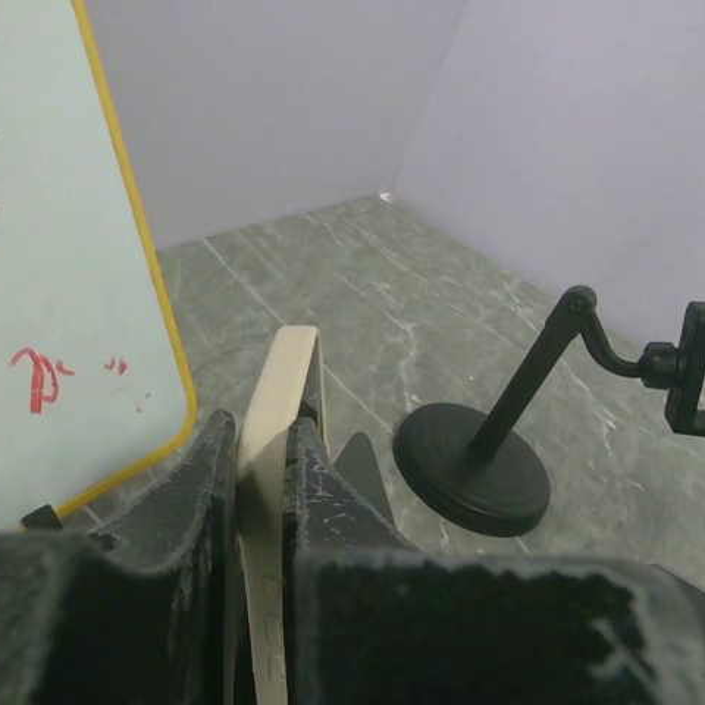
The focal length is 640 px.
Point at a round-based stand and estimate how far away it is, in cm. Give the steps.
Pixel: (486, 492)
Endpoints: (401, 424), (540, 515)
Size in pixels = √((540 − 401)² + (515 − 424)²) = 166 px
Actual size ≈ 10.7 cm
Depth = focal length × actual size / size in pixels = 640 × 10.7 / 166 = 41.3 cm
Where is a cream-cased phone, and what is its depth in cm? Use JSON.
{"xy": [287, 397], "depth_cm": 14.7}
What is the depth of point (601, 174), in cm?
72.4
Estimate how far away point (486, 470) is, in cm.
42.7
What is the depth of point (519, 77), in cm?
74.4
